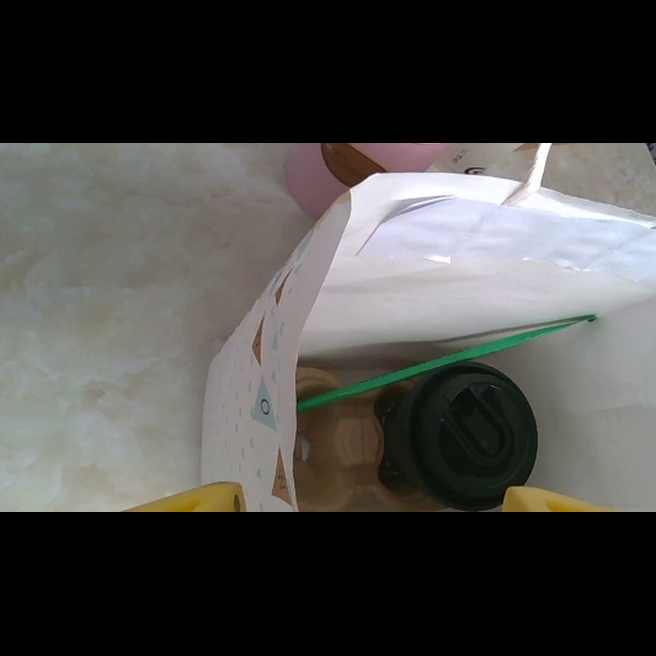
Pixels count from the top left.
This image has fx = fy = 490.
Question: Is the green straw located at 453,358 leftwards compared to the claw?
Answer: No.

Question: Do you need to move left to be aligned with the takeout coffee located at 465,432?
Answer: No.

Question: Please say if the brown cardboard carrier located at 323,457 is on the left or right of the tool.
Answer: left

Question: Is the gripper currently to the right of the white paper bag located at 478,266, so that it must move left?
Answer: No.

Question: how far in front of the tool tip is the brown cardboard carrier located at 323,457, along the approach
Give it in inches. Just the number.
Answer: 8.0

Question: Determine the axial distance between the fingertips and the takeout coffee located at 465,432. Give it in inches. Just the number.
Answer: 6.1

